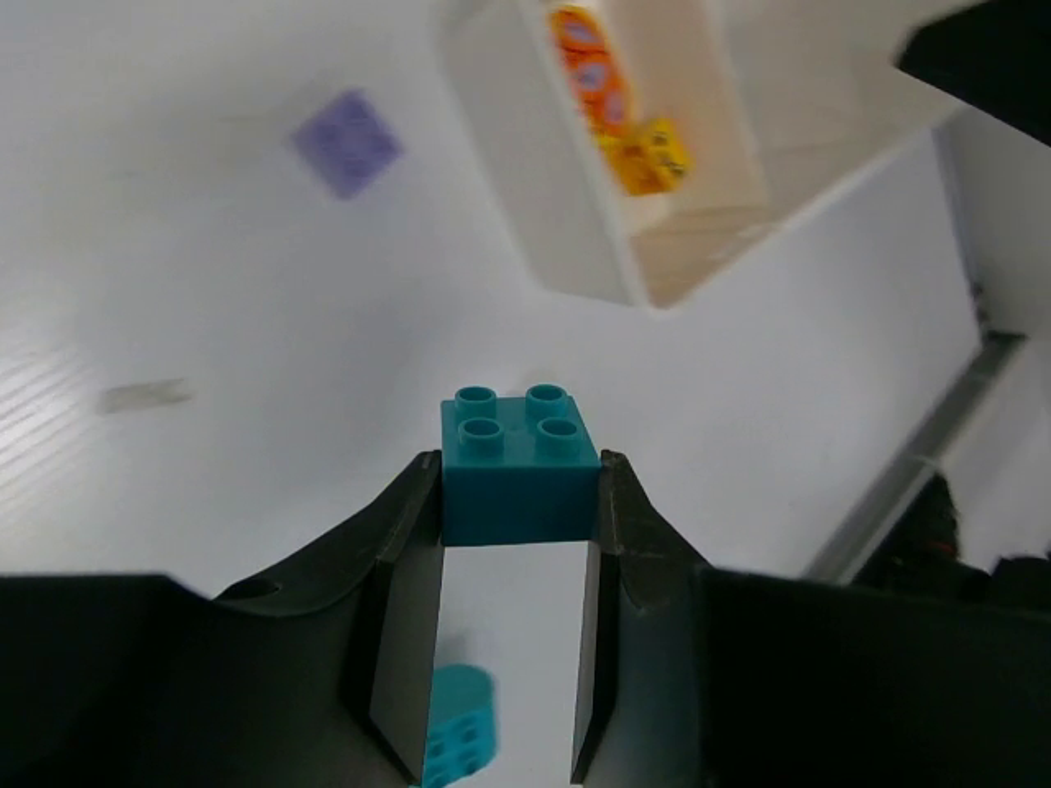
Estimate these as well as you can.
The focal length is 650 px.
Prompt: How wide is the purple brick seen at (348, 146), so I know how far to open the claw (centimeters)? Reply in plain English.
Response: Side to side, the width of the purple brick seen at (348, 146) is about 3.4 centimeters.

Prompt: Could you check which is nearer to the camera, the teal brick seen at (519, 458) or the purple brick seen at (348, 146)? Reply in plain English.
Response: Looking at the teal brick seen at (519, 458) and the purple brick seen at (348, 146), the camera sits closer to the teal brick.

